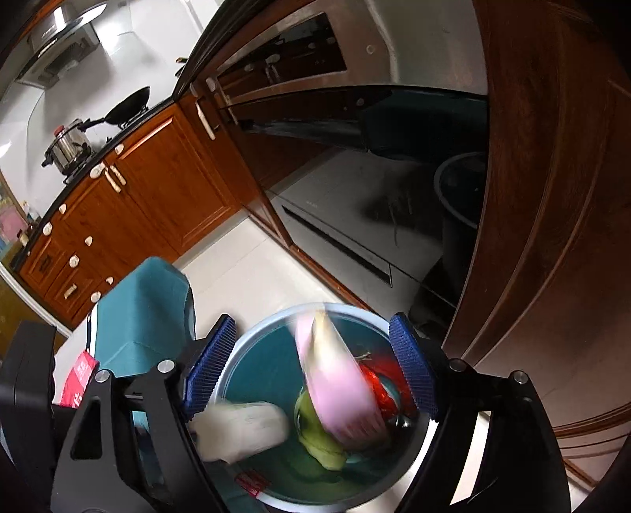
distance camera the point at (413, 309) 365mm
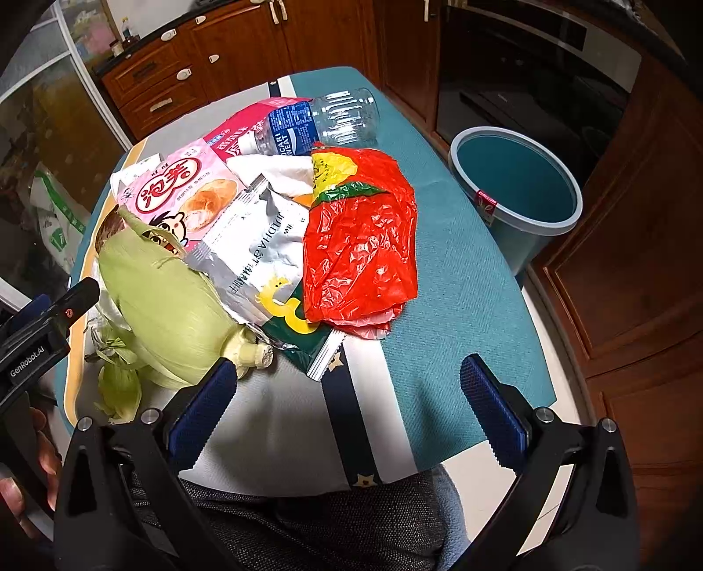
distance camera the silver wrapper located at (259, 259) 184mm
